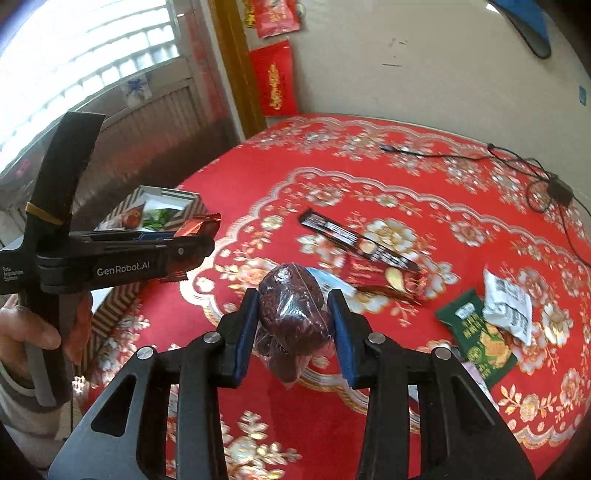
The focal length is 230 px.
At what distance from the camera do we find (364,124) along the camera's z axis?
1.604 ft

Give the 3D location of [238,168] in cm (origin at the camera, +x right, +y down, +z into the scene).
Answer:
(-10.5, -14.3, 42.0)

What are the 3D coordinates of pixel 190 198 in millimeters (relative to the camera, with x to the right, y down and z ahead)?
(-157, -66, 324)

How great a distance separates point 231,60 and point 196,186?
49.4cm

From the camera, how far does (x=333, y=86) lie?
527 millimetres

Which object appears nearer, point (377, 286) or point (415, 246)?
point (377, 286)

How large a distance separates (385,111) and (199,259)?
0.58 m

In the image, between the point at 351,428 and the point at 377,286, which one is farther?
the point at 377,286

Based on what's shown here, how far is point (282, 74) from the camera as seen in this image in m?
0.56

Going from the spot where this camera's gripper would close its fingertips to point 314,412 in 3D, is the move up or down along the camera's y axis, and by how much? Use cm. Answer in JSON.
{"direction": "down", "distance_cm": 9.2}

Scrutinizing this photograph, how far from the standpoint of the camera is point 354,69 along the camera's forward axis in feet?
1.50

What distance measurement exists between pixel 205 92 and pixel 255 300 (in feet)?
2.38

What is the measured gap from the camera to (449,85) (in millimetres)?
342

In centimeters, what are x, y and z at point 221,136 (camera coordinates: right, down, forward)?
(-24.3, -36.0, 69.5)

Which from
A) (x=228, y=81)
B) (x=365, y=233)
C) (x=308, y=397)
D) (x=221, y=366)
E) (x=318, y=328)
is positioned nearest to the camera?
(x=221, y=366)

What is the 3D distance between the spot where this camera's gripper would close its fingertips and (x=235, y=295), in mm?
112

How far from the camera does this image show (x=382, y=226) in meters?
0.25

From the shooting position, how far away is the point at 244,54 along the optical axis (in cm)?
55.3

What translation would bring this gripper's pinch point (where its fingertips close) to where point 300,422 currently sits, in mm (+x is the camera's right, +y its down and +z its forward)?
(5, 99, 2)

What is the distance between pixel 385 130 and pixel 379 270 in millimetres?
403

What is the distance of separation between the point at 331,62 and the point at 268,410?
2.347 feet

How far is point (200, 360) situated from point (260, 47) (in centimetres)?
81.3

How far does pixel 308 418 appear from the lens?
133 millimetres

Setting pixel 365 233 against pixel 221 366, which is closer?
pixel 221 366

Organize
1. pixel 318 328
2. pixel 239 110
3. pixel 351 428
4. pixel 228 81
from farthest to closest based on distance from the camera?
pixel 239 110 → pixel 228 81 → pixel 351 428 → pixel 318 328

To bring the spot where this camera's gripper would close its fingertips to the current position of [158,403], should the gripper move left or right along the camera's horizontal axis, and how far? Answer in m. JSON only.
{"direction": "left", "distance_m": 0.043}

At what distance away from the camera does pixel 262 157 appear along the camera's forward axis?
1.435ft
